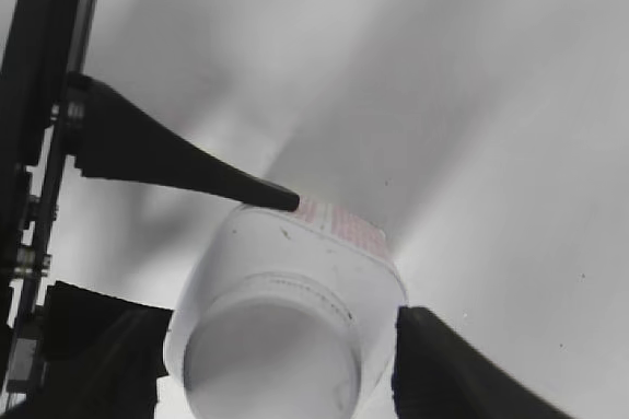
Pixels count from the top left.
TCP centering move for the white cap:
left: 1 mm, down: 3 mm
